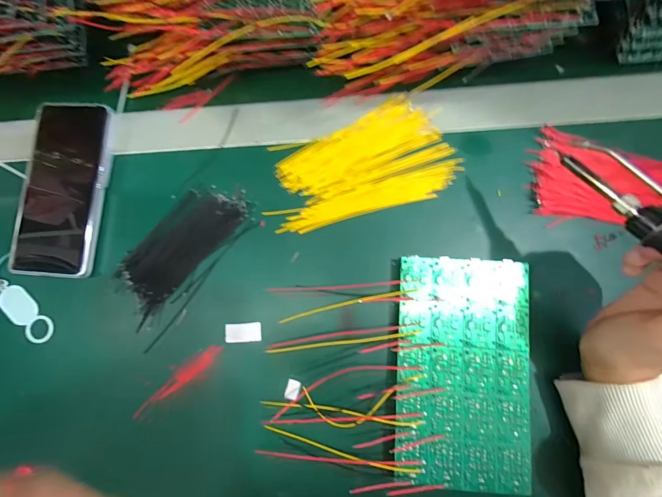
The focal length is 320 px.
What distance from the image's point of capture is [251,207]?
0.961 feet

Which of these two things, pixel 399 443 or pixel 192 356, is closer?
pixel 399 443

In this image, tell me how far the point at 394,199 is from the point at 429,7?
5.46 inches

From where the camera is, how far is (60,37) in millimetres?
288

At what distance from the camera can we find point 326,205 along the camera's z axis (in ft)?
0.96

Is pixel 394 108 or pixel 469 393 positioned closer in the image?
pixel 469 393

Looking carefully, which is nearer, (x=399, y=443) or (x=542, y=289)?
(x=399, y=443)

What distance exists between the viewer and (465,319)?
263mm

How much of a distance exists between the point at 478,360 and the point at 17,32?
454mm

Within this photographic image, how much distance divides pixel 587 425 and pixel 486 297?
112 millimetres

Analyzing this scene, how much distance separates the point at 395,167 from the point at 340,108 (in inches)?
2.96

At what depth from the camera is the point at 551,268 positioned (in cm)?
27.8

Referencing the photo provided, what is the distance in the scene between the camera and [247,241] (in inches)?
11.48

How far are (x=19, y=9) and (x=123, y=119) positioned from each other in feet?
0.30

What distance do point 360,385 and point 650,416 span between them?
19.3 centimetres

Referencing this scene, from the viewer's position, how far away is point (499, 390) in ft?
0.84

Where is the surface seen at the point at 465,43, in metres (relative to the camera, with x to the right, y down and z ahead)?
(0.104, -0.159, 0.251)

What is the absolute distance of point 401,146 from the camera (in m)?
0.29

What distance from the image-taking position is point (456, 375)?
0.846 feet

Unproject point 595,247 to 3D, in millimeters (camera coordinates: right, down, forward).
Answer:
(229, -1, 280)

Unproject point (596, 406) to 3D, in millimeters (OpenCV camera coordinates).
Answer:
(188, 112, 230)
